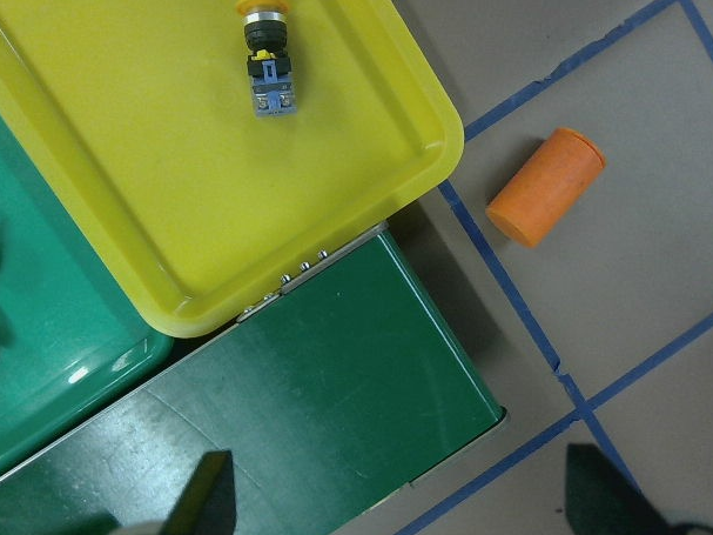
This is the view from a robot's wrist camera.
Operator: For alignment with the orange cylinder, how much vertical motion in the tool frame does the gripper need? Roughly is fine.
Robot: Up by 99 mm.
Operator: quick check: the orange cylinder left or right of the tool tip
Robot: Right.
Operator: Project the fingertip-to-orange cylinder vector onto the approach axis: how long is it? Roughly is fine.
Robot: 239 mm.
